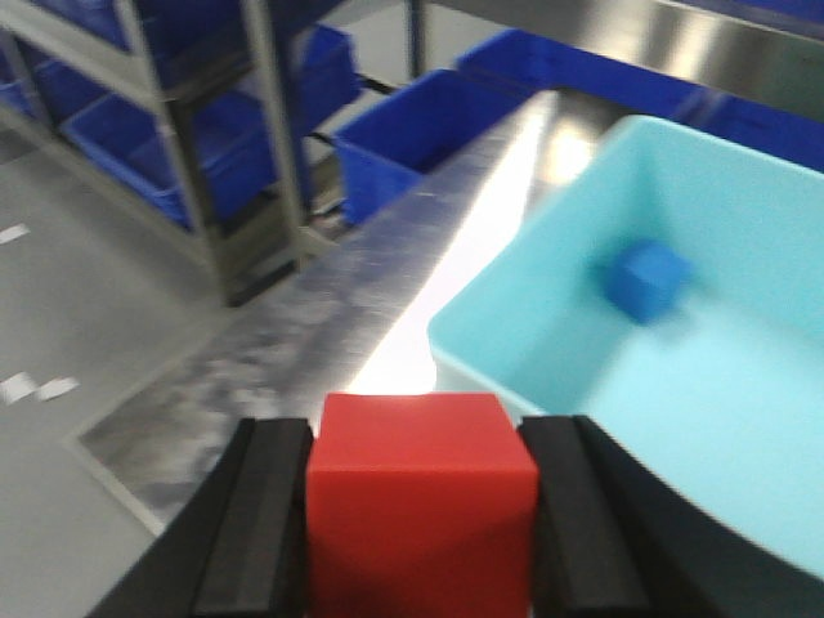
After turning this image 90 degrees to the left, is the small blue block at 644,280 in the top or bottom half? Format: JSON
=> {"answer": "top"}
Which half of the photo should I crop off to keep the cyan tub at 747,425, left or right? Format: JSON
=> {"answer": "left"}
